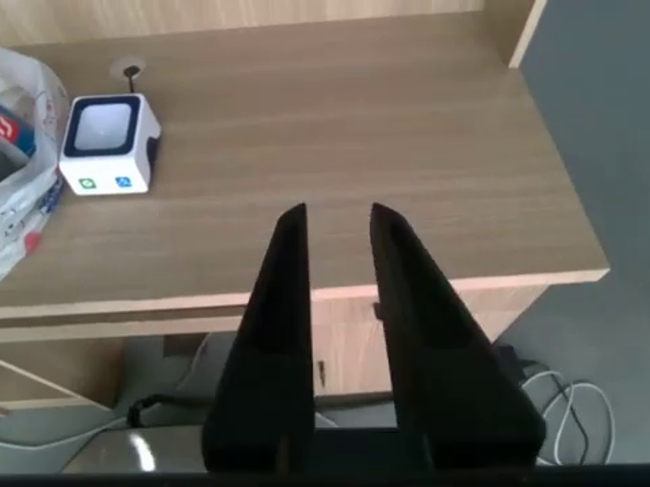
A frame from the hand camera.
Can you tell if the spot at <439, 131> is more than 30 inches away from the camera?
No.
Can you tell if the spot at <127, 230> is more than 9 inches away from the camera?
Yes.
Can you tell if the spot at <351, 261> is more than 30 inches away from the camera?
No.
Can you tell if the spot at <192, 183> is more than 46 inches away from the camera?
No.
